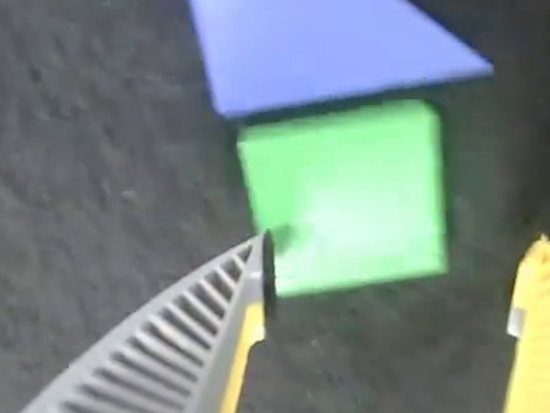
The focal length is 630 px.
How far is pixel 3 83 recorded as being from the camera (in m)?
0.126

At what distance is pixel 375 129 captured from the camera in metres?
0.118

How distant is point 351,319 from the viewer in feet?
0.489

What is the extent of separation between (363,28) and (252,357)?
85 mm

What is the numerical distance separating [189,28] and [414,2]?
4.2cm

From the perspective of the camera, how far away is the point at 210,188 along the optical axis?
13.5cm

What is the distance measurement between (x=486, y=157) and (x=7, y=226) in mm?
104

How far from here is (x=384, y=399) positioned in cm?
16.1

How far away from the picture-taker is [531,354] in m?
0.095

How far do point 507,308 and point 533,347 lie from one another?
51mm

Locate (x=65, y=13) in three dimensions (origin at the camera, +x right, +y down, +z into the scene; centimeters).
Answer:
(-3.9, -3.6, 11.9)

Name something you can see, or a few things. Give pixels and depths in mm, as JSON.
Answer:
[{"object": "green square", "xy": [343, 188], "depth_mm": 124}, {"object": "purple-blue triangle", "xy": [287, 13], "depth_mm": 110}]

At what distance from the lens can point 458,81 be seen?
0.120 m

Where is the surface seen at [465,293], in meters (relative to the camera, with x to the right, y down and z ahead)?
(0.044, 0.020, 0.144)

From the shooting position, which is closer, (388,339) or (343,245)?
(343,245)

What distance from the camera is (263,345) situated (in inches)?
6.07

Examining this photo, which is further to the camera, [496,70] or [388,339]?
[388,339]
